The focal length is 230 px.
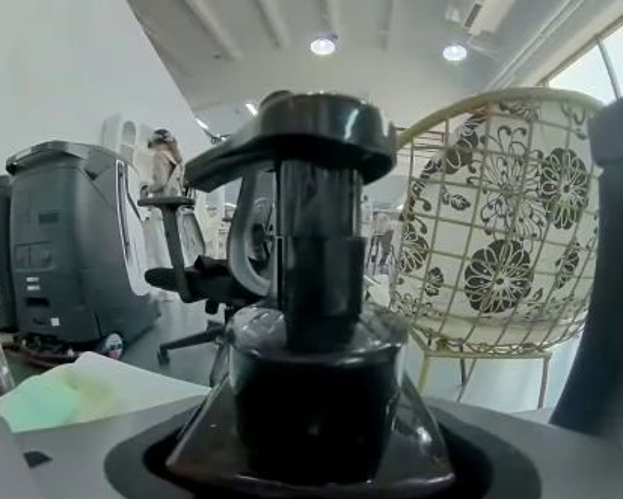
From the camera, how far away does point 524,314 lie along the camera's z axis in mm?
213

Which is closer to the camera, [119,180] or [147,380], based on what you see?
[147,380]

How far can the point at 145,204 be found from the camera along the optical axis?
709mm

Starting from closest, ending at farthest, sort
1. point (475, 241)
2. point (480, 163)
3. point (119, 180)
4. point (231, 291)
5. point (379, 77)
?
1. point (480, 163)
2. point (475, 241)
3. point (231, 291)
4. point (119, 180)
5. point (379, 77)

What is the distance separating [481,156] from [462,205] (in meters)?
0.051

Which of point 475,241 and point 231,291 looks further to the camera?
point 231,291

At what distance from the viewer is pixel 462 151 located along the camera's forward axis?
0.612 ft

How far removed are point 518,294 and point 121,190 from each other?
1.516 meters

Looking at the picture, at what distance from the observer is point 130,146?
1976mm

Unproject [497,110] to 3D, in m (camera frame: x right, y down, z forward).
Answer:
(0.164, -0.132, 0.159)

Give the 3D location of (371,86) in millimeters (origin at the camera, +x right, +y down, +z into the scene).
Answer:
(1428, -4020, 5004)

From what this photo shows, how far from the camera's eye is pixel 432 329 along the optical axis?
266 mm

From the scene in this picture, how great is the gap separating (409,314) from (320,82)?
6.433m

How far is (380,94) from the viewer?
16.487 feet

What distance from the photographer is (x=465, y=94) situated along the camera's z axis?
458.4 centimetres

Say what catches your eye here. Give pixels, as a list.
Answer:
- black pump bottle [309, 339]

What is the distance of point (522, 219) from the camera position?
18.0 cm

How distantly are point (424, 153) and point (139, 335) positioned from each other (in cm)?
145.9
